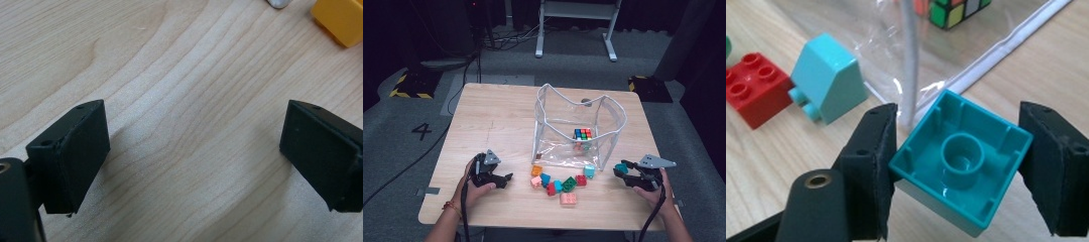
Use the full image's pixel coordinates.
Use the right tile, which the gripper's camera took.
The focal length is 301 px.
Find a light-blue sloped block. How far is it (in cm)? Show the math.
Position in the image: (828, 77)
Edges: (803, 47), (846, 112)
Apparent size = √((846 − 803)² + (112 − 47)²) = 78 px
True size ≈ 4.2 cm
Distance from the camera = focal length × true size / apparent size = 301 × 4.2 / 78 = 16.2 cm
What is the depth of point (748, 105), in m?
0.155
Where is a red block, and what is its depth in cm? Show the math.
Position in the image: (751, 87)
Edges: (734, 66), (779, 111)
Apparent size = √((779 − 734)² + (111 − 66)²) = 64 px
True size ≈ 3.5 cm
Distance from the camera = focal length × true size / apparent size = 301 × 3.5 / 64 = 16.5 cm
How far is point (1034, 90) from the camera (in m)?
0.185
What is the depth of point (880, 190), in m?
0.072
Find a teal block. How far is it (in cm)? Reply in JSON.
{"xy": [960, 160], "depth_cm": 9.2}
